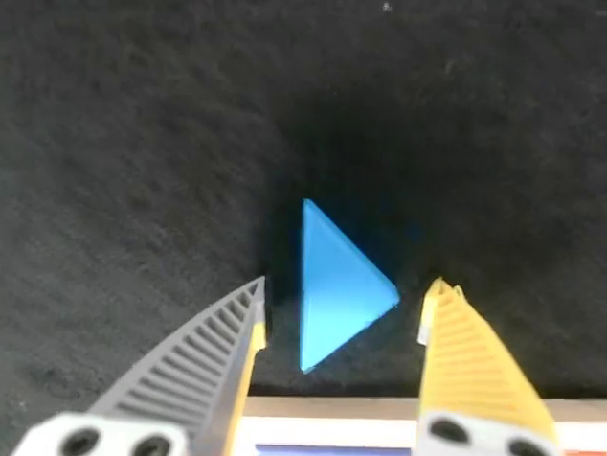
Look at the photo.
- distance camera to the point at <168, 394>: 8.5 cm
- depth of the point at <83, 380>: 13.2 cm
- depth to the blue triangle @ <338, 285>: 11.2 cm
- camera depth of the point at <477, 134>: 9.9 cm
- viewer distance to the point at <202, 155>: 10.4 cm
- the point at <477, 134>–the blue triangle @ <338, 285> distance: 4.8 cm
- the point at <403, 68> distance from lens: 9.5 cm
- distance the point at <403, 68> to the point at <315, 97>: 2.0 cm
